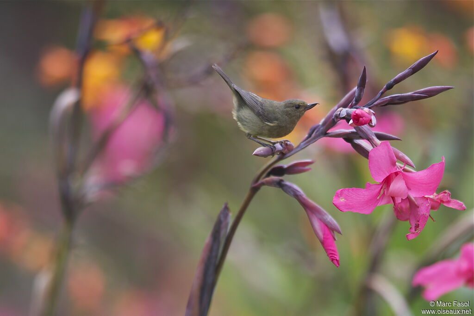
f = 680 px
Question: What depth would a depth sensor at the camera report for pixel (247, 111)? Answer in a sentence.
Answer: The camera is separated from pixel (247, 111) by 23.3 in.

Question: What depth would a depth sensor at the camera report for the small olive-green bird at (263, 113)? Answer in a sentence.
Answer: The camera is separated from the small olive-green bird at (263, 113) by 22.8 in.

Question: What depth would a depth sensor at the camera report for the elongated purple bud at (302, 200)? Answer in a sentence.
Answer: The camera is separated from the elongated purple bud at (302, 200) by 21.7 in.

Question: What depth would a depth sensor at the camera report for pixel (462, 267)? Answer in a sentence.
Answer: The camera is separated from pixel (462, 267) by 26.9 in.

